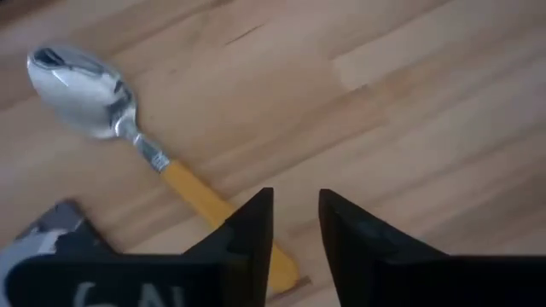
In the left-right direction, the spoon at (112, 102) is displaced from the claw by 105 mm to the left.
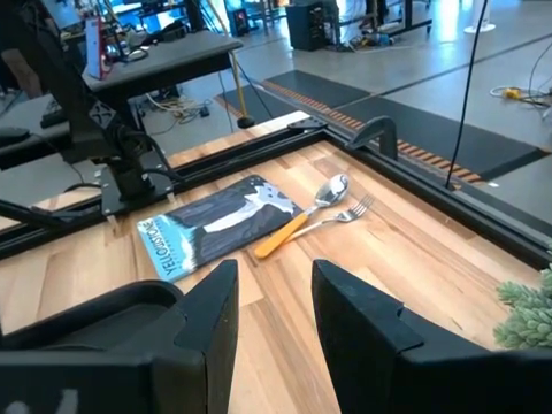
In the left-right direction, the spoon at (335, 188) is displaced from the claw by 117 mm to the right.
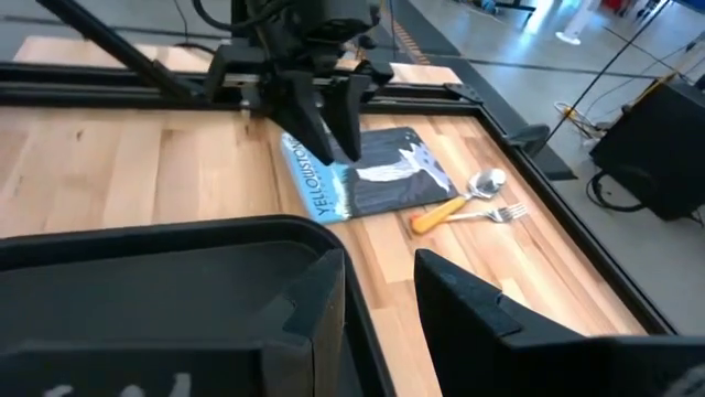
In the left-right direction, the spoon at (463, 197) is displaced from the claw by 142 mm to the right.
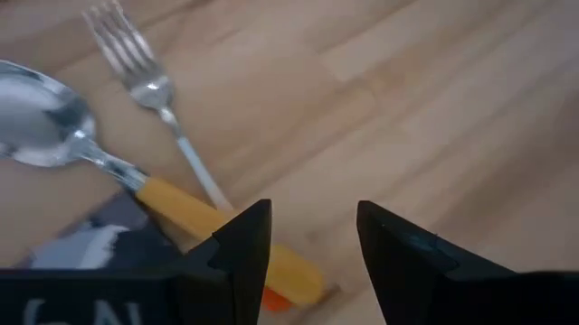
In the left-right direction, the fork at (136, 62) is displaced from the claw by 95 mm to the left.
